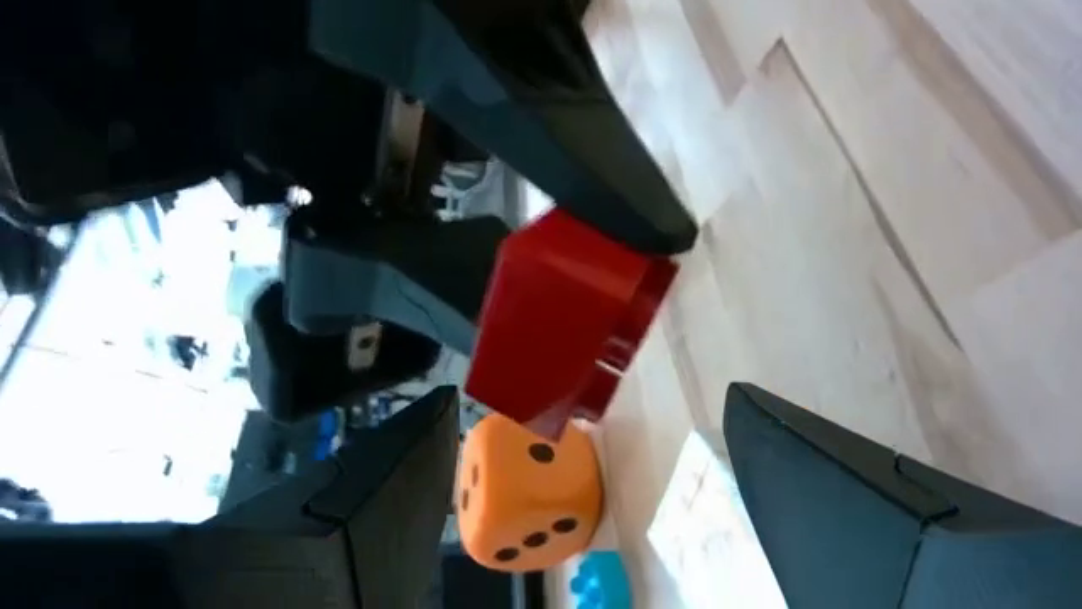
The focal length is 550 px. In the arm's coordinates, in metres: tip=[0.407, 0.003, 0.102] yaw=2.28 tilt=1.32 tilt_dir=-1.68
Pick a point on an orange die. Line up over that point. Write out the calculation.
Orange die: at (528, 493)
Spot straight below the gripper: (991, 443)
Gap right in the picture ~ -0.235 m
Gap up in the picture ~ 0.010 m (as if seen from straight overhead; perspective puts the point's pixel below the landing spot)
Picture right, in the arm's axes = (cos(yaw), sin(yaw)) = (cos(2.28), sin(2.28)) = (-0.651, 0.759)
Picture up, in the arm's axes = (-sin(yaw), cos(yaw)) = (-0.759, -0.651)
Move = gap right * picture right + gap up * picture up = -0.235 * (-0.651, 0.759) + 0.010 * (-0.759, -0.651) = (0.145, -0.185) m
New position = tip + move = (0.407, 0.003) + (0.145, -0.185) = (0.552, -0.182) m
Length of the move = sqrt(0.145**2 + (-0.185)**2) = 0.235 m
Lined up before the move (within 0.02 m)? 0.235 >= 0.02, so no
